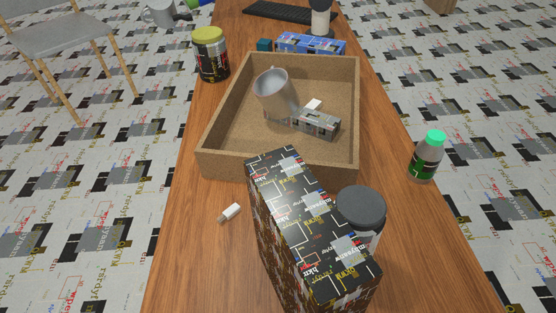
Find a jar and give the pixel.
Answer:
[211,54]

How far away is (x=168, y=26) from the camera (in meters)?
1.069

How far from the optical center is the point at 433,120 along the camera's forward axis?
5.711 feet

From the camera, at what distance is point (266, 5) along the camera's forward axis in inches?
48.43

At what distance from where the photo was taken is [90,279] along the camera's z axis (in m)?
1.163

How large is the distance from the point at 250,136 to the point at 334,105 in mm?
233

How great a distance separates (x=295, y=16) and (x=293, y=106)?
640 mm

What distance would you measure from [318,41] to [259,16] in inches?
17.37

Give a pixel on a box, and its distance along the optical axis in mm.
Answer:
[306, 239], 265 mm

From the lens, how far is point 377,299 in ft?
1.446

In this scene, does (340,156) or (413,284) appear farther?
(340,156)

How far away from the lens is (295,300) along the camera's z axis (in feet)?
1.042

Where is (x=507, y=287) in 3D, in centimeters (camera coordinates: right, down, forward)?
(81.5, 46.6, 108.1)

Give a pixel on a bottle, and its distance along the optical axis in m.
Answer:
(426,158), 0.537 m

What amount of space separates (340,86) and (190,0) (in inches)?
24.06

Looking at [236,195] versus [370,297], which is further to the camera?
[236,195]

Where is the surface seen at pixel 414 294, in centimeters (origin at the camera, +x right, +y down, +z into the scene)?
(19.9, 20.0, 44.3)

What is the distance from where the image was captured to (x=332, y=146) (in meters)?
0.662

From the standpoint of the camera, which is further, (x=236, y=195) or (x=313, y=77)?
(x=313, y=77)

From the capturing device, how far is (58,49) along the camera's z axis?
5.133ft
